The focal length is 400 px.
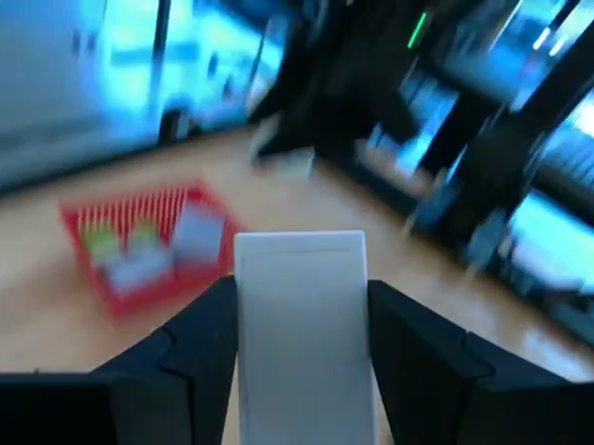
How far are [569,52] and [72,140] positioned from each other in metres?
1.94

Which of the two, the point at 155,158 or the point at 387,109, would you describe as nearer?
the point at 387,109

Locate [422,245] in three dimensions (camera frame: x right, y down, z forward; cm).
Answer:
(18.2, 3.4, 60.6)

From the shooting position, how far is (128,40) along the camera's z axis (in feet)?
9.49

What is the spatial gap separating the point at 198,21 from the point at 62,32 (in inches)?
47.79

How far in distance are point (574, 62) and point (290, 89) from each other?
348 mm

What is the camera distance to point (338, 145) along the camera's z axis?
27.3cm

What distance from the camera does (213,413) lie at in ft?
0.24

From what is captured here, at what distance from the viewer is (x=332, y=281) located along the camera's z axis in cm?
10.0

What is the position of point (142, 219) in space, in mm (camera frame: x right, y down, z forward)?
(-159, -3, 398)

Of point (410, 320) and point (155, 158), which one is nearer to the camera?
point (410, 320)

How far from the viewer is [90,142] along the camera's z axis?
185.9 cm

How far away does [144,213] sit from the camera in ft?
1.32

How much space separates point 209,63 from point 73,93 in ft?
3.99

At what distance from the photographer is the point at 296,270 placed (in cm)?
10.0

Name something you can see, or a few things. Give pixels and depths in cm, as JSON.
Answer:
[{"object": "white block", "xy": [298, 314], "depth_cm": 9.8}]

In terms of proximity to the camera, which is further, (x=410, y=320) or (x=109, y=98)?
(x=109, y=98)

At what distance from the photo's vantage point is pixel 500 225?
0.57 m
